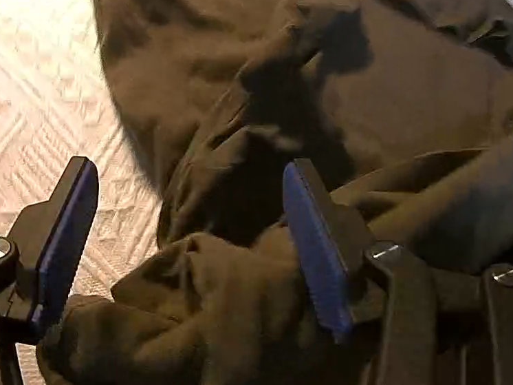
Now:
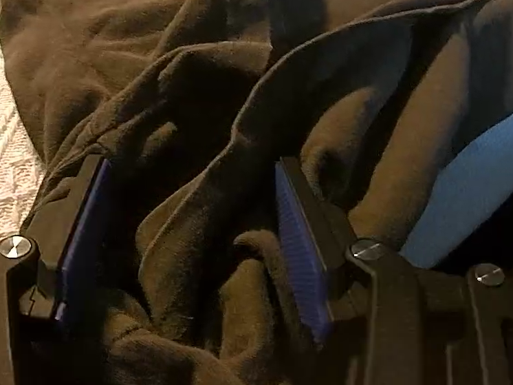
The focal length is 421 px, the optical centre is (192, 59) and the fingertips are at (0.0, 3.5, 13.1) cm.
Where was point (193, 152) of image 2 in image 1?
[267, 198]
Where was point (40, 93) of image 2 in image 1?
[148, 125]
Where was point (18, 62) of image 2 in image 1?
[126, 91]
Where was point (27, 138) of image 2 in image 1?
[130, 160]
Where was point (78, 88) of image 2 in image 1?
[180, 125]
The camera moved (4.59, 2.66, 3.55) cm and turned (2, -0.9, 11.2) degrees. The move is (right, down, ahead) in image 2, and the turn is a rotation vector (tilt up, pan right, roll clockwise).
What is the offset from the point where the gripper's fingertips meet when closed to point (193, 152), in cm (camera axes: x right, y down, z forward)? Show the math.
Same point in image 1: (267, 198)
Lens distortion: small
Corrected for the turn = (267, 198) rotated by (-2, 0.9, -11.2) degrees = (302, 197)
Parallax in x = 302 - 193 = 109 px
Pixels from centre = 302 - 192 = 110 px
Depth = (focal length × move right - pixels from centre × move ahead) / parallax = (421 × 4.59 - 110 × 3.55) / 109 = (1932.39 - 390.5) / 109 = 1541.89 / 109 = 14.1 cm
Right of the camera = (x - centre x) × depth / focal length = (193 - 192) × 14.1 / 421 = 0.0 cm
Down from the camera = (y - centre y) × depth / focal length = (152 - 59) × 14.1 / 421 = 3.1 cm
From the fingertips = (right, down, depth) - fingertips = (0.0, 3.1, 14.1) - (0.0, 3.5, 13.1) = (0.0, -0.4, 1.0) cm
Is that point where the fingertips would close? maybe
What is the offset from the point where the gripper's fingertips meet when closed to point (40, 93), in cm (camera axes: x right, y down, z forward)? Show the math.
Same point in image 1: (148, 125)
Lens distortion: small
Corrected for the turn = (148, 125) rotated by (-2, 0.9, -11.2) degrees = (170, 147)
Parallax in x = 170 - 40 = 130 px
Pixels from centre = 170 - 192 = -22 px
Depth = (focal length × move right - pixels from centre × move ahead) / parallax = (421 × 4.59 - (-22) × 3.55) / 130 = (1932.39 - (-78.1)) / 130 = 2010.49 / 130 = 15.5 cm
Right of the camera ≈ -5.8 cm
Down from the camera ≈ 1.3 cm
From the fingertips = (right, down, depth) - fingertips = (-5.8, 1.3, 15.5) - (0.0, 3.5, 13.1) = (-5.8, -2.2, 2.4) cm
Is that point where the fingertips would close? no
